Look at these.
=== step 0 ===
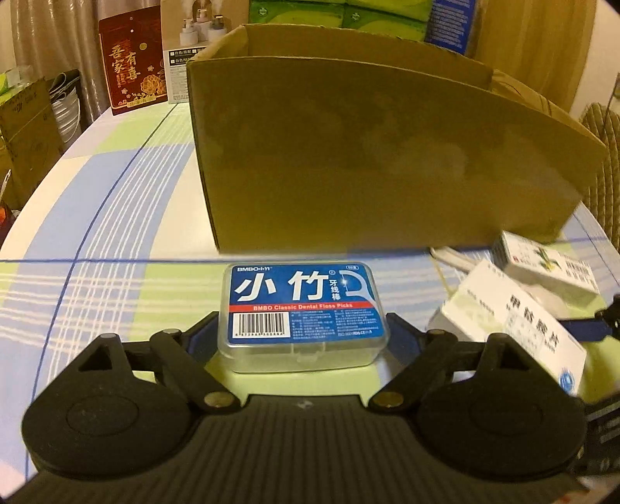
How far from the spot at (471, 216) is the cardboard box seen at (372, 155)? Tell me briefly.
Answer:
99 millimeters
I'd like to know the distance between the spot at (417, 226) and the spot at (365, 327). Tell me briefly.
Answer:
Approximately 95 millimeters.
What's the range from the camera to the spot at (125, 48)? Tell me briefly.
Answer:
Around 282 millimeters.
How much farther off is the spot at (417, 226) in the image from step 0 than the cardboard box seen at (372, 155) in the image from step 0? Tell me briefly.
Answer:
45 millimeters farther.
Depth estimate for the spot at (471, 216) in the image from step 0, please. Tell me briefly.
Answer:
The camera is 184 millimeters from the spot at (471, 216) in the image from step 0.
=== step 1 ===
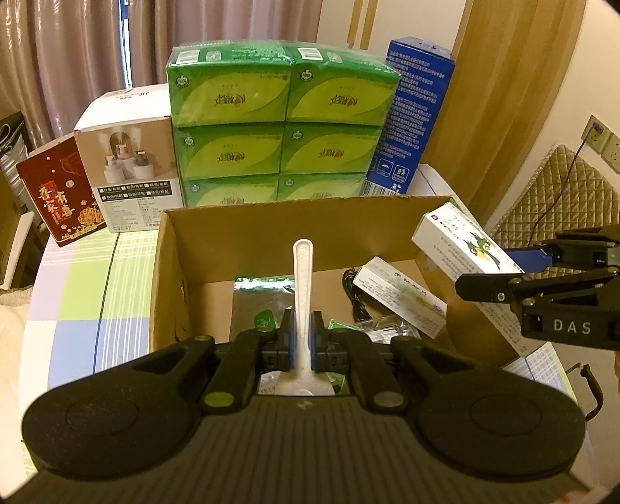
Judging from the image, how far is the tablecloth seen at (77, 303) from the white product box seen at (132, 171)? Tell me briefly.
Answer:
The distance is about 188 millimeters.
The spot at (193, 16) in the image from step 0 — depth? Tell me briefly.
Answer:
Close to 279 millimeters.
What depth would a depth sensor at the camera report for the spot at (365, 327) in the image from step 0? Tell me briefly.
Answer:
About 123 millimeters.
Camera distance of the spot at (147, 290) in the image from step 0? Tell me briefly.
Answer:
I'd say 168 millimeters.
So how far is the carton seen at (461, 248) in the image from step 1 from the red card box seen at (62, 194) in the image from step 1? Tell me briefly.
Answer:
Close to 445 millimeters.
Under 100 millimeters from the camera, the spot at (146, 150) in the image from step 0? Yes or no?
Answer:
No
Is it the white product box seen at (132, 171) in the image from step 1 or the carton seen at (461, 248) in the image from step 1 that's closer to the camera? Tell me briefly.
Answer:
Should be the carton.
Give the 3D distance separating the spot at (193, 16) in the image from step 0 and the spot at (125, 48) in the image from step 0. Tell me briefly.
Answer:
Close to 112 millimeters.
